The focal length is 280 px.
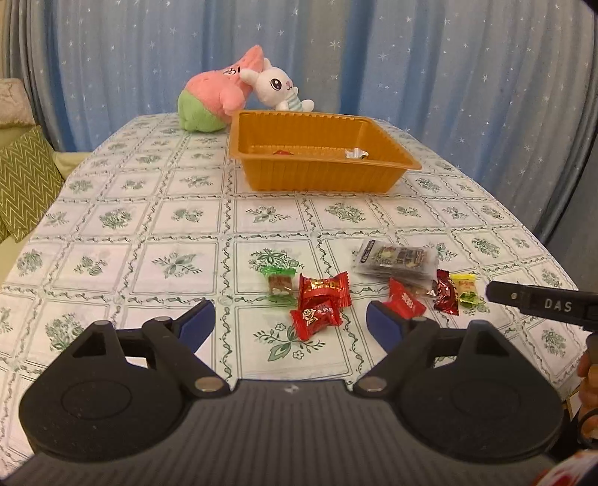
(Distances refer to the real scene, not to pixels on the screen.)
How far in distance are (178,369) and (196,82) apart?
0.593 m

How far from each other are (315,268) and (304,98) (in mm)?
708

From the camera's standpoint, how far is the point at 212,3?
0.685 metres

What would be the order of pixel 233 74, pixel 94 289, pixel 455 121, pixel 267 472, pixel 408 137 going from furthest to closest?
pixel 455 121
pixel 408 137
pixel 233 74
pixel 94 289
pixel 267 472

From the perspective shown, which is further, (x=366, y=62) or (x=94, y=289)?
(x=366, y=62)

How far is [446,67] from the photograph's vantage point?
72.5cm

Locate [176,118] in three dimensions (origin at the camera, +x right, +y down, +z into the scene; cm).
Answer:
(-30.9, -31.8, 66.0)

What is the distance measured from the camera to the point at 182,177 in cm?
39.9

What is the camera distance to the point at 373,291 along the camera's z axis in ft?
0.849

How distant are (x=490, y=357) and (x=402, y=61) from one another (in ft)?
3.138

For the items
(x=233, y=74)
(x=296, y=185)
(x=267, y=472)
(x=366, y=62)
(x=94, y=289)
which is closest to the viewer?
(x=267, y=472)

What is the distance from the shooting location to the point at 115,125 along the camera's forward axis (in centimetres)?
93.6

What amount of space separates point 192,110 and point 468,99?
0.907 meters

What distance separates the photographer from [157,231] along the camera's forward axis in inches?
11.70

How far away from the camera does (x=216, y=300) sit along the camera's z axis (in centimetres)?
23.4

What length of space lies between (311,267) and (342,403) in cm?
22.6

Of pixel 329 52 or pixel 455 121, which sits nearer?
pixel 329 52

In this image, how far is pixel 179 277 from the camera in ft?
0.818

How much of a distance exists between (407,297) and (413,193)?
26.6 cm

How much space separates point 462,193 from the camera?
46.0cm

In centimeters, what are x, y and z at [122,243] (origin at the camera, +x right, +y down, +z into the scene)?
(-19.1, 0.8, 27.5)

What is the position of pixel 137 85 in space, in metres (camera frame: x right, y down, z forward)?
(-0.576, -0.568, 0.818)

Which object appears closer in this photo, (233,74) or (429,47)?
(233,74)
